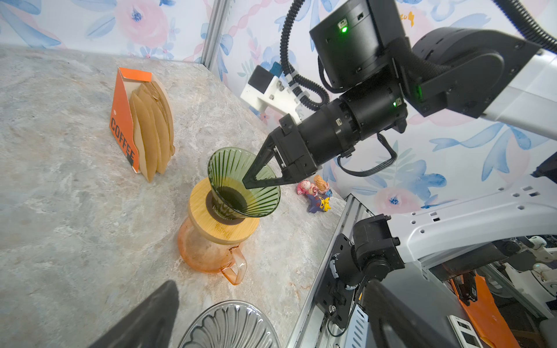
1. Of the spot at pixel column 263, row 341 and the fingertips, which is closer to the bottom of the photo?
the spot at pixel column 263, row 341
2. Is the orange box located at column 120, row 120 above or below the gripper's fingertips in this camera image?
above
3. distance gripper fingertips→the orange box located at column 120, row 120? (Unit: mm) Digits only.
384
